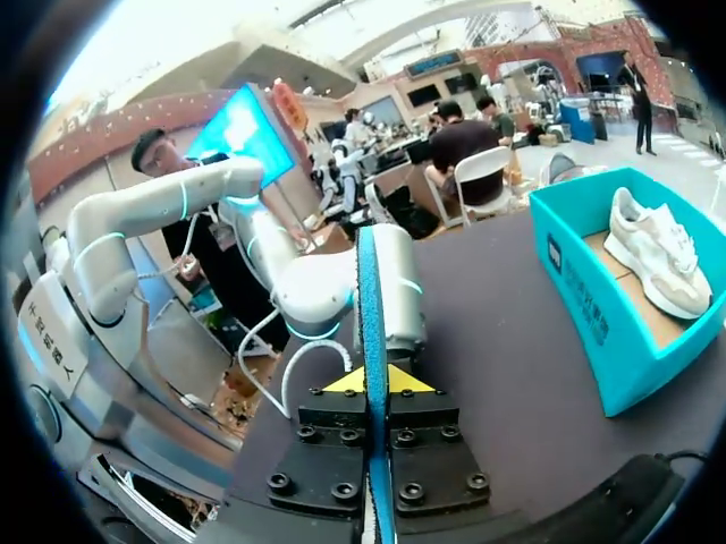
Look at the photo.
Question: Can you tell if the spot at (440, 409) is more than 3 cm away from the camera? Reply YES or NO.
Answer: YES

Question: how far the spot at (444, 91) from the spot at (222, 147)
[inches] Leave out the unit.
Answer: 237.3

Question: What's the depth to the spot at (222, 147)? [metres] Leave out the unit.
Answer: 1.099

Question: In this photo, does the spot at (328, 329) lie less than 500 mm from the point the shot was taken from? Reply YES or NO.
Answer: YES

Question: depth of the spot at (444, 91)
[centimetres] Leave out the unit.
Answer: 465.5

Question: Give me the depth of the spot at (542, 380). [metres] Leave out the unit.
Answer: 0.245

